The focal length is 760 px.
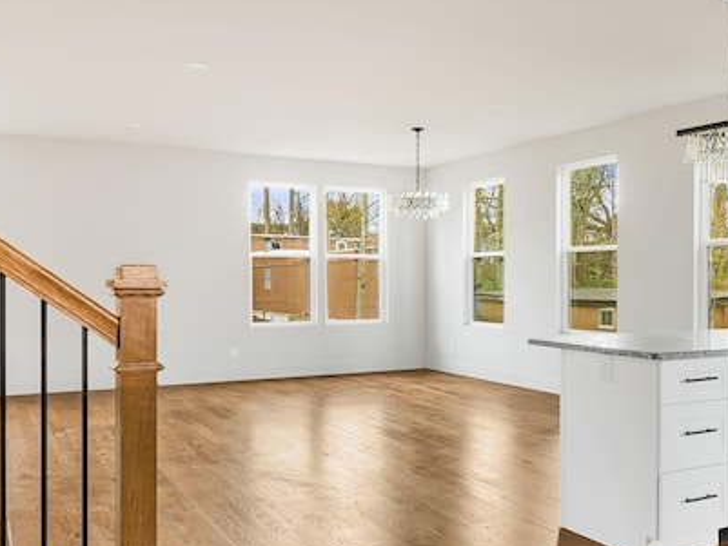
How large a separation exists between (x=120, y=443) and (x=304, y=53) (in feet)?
11.3

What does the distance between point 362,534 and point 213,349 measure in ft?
18.0

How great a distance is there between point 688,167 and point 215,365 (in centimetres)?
541

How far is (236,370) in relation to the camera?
8.85 m

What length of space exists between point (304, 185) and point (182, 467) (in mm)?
4962

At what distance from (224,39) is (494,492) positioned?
3.08 meters

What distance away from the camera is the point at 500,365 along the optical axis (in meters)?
8.57

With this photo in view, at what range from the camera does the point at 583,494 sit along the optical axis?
11.4ft

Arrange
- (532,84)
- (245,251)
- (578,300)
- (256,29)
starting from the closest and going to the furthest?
(256,29)
(532,84)
(578,300)
(245,251)

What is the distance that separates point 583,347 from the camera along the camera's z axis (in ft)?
11.3

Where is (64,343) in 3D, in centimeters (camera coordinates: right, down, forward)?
(-307, 73, 810)

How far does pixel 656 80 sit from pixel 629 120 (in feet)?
4.29

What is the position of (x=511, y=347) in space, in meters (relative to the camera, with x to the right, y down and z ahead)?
(1.63, 0.83, 8.38)

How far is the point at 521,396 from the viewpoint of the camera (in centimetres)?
756

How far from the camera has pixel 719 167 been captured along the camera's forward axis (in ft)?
12.0

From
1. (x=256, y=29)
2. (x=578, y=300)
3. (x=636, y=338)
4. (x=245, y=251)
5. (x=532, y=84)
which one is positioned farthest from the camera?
(x=245, y=251)

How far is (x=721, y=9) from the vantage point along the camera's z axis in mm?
4004

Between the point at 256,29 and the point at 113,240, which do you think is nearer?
the point at 256,29

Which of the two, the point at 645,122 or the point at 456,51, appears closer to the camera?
the point at 456,51

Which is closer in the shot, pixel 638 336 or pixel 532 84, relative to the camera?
pixel 638 336

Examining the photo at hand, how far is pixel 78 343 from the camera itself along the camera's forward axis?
7.96m

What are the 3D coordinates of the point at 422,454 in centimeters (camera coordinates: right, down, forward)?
(39, 122, 511)

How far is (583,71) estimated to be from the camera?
17.2 ft
